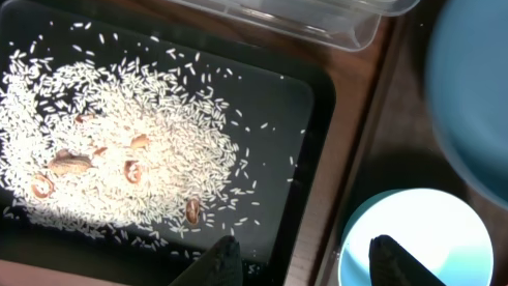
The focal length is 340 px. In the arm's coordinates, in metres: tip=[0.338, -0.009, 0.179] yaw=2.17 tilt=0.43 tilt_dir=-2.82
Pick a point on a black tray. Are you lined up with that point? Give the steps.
Black tray: pixel (282, 92)
Where the gripper would land: (273, 165)
Offset right in the image: about 0.007 m
Offset up in the image: about 0.060 m
Image right, in the arm's axes = (cos(yaw), sin(yaw)) = (cos(2.17), sin(2.17)) = (-0.564, 0.826)
Image up, in the arm's axes = (-sin(yaw), cos(yaw)) = (-0.826, -0.564)
Move = offset right * image right + offset up * image up = 0.007 * (-0.564, 0.826) + 0.060 * (-0.826, -0.564) = (-0.054, -0.028) m
Goal = tip + move = (0.338, -0.009) + (-0.054, -0.028) = (0.284, -0.037) m
Distance to move = sqrt((-0.054)^2 + (-0.028)^2) = 0.061 m
Lined up (within 0.02 m)? 0.061 >= 0.02, so no
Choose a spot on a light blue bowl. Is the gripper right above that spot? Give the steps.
Light blue bowl: pixel (420, 216)
Where the gripper would land: (273, 165)
Offset right in the image: about 0.126 m
Offset up in the image: about -0.045 m
Image right, in the arm's axes = (cos(yaw), sin(yaw)) = (cos(2.17), sin(2.17)) = (-0.564, 0.826)
Image up, in the arm's axes = (-sin(yaw), cos(yaw)) = (-0.826, -0.564)
Move = offset right * image right + offset up * image up = 0.126 * (-0.564, 0.826) + (-0.045) * (-0.826, -0.564) = (-0.034, 0.129) m
Goal = tip + move = (0.338, -0.009) + (-0.034, 0.129) = (0.304, 0.120) m
Distance to move = sqrt((-0.034)^2 + 0.129^2) = 0.133 m
Lined up (within 0.02 m)? 0.133 >= 0.02, so no
